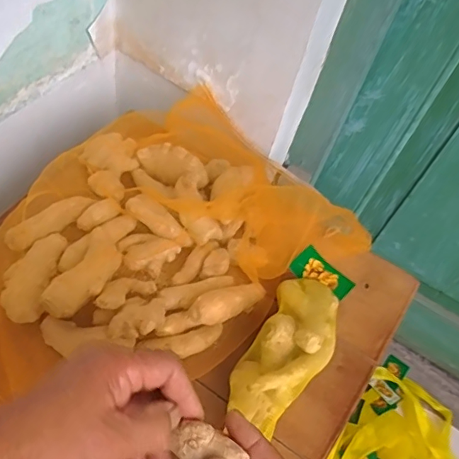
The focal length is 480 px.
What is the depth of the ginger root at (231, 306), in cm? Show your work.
Opposite edges: (187, 312), (265, 292)
Real span ≈ 7.4 cm
Span in the image = √((265 - 187)² + (312 - 292)²) = 81 px
Depth = focal length · real span / span in the image = 480 · 7.4 / 81 = 43.9 cm
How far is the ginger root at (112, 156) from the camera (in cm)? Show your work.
Opposite edges: (79, 159), (136, 159)
Real span ≈ 6.5 cm
Span in the image = 136 - 79 = 57 px
Depth = focal length · real span / span in the image = 480 · 6.5 / 57 = 54.7 cm
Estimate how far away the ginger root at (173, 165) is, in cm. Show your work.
Opposite edges: (136, 153), (208, 177)
Real span ≈ 8.2 cm
Span in the image = √((208 - 136)² + (177 - 153)²) = 76 px
Depth = focal length · real span / span in the image = 480 · 8.2 / 76 = 51.8 cm
